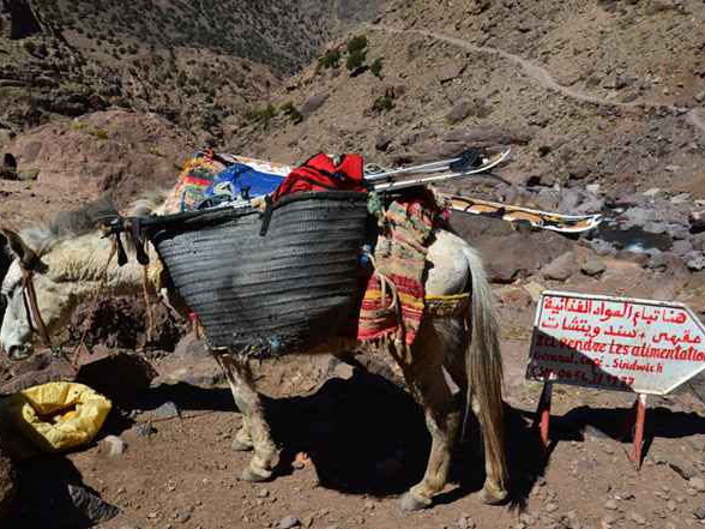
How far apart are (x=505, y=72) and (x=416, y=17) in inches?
590

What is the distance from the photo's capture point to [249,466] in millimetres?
3676

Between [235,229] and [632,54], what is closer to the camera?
[235,229]

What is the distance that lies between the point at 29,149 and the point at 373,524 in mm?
9814

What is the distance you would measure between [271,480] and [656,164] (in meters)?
18.2

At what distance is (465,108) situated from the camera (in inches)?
1012

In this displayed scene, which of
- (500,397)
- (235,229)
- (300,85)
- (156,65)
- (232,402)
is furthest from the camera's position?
(156,65)

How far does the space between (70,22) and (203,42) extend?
15408 mm

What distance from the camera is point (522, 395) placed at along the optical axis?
496cm

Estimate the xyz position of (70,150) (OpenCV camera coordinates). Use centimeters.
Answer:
(-522, -211, 929)

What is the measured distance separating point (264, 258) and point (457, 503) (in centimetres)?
222

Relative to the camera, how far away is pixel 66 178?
353 inches

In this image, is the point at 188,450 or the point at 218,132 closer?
the point at 188,450

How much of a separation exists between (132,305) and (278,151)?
27784 mm

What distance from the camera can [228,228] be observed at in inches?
113

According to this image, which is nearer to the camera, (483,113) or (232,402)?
(232,402)

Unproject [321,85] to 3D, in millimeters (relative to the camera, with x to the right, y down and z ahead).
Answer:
(-2304, -13515, 37725)

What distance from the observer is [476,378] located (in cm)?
329

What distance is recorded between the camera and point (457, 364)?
3.54 metres

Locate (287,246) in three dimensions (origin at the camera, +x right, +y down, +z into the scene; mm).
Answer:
(-355, -98, 2716)

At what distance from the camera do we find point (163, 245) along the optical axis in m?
2.95

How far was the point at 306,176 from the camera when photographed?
2.86 metres

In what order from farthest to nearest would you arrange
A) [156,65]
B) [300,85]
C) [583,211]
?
[156,65]
[300,85]
[583,211]
